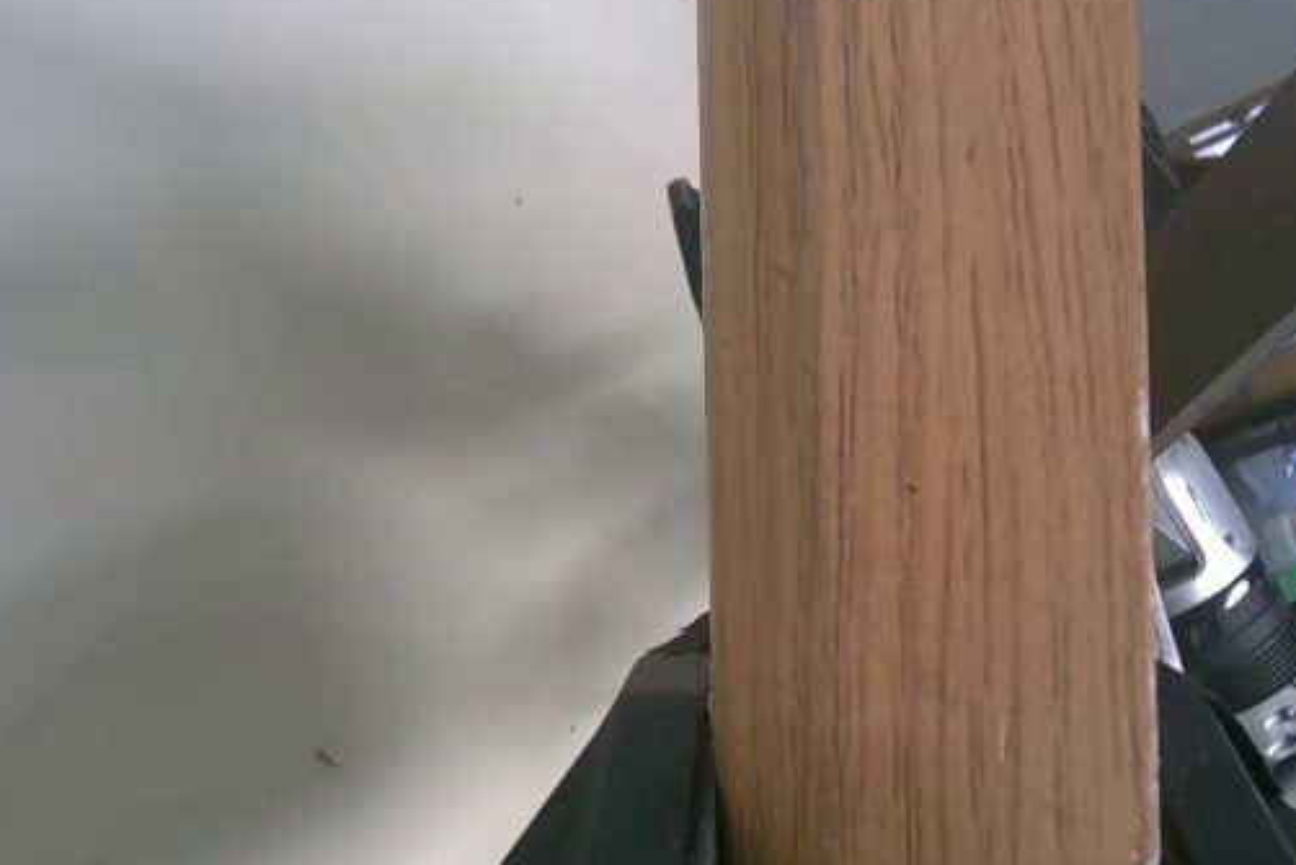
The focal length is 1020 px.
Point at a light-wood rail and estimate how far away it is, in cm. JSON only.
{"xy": [928, 561], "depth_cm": 6.8}
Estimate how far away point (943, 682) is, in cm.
6.6
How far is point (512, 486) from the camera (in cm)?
29.0
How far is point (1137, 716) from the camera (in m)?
0.067
